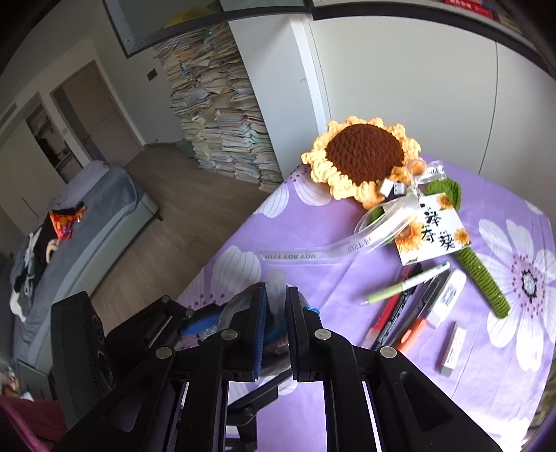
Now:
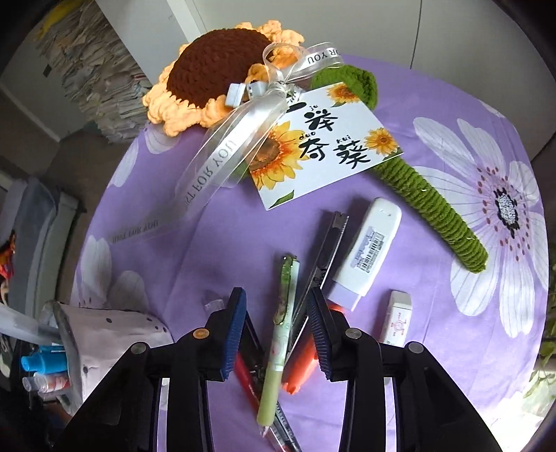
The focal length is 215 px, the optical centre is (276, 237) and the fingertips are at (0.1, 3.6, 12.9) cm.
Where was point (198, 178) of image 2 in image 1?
[365, 239]
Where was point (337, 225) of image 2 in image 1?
[436, 280]
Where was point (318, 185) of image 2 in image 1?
[429, 256]
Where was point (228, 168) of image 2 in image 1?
[386, 237]
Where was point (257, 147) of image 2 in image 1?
[401, 229]
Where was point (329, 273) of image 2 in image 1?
[427, 305]
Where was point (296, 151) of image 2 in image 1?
[419, 234]
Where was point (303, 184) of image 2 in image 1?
[422, 255]
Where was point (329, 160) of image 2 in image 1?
[435, 243]
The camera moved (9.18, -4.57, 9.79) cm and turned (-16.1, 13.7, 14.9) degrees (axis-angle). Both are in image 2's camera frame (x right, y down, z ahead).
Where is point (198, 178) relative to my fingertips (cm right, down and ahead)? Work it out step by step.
Same point in image 1: (365, 239)
Lens distortion: too large to triangulate
Estimated depth ≈ 13.6 cm
Right of the camera ≈ -5.3 cm
Down from the camera ≈ -4.1 cm
From the fingertips = (right, down, depth) - fingertips = (-5.3, -4.1, 13.6) - (0.1, 3.6, 12.9) = (-5.4, -7.7, 0.7) cm
Would closing now pinch that exact spot? no
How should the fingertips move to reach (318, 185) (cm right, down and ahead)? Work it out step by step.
Same point in image 1: (429, 256)
Lens distortion: too large to triangulate
Estimated depth ≈ 13.6 cm
Right of the camera = (x - centre x) * depth / focal length = (318 - 276) * 13.6 / 215 = 2.7 cm
Down from the camera = (y - centre y) * depth / focal length = (185 - 237) * 13.6 / 215 = -3.3 cm
From the fingertips = (right, down, depth) - fingertips = (2.7, -3.3, 13.6) - (0.1, 3.6, 12.9) = (2.6, -6.9, 0.7) cm
Would closing now pinch that exact spot? no
